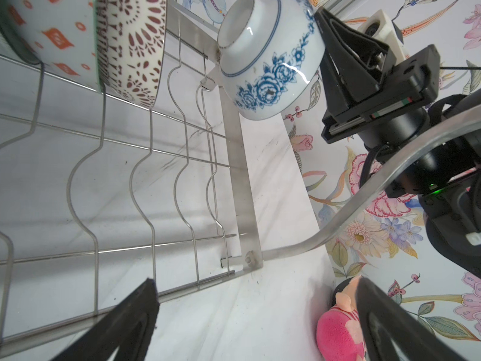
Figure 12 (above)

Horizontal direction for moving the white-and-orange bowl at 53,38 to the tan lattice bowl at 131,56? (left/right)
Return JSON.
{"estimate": "right"}
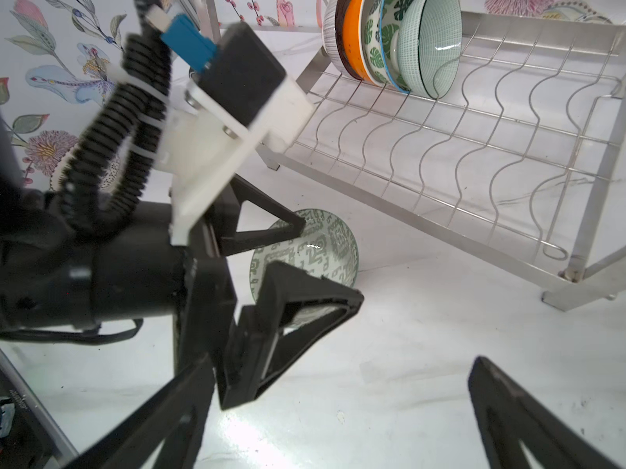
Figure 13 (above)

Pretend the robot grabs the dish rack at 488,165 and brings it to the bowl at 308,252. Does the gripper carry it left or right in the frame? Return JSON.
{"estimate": "left"}
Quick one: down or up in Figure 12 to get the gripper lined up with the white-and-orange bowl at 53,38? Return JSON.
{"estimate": "up"}
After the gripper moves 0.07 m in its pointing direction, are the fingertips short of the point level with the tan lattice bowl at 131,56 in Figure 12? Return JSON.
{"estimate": true}
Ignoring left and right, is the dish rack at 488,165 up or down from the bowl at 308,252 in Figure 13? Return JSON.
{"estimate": "up"}
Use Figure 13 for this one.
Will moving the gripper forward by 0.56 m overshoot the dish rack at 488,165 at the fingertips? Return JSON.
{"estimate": true}
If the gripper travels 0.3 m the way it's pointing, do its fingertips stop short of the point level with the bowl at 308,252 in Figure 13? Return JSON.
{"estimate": false}
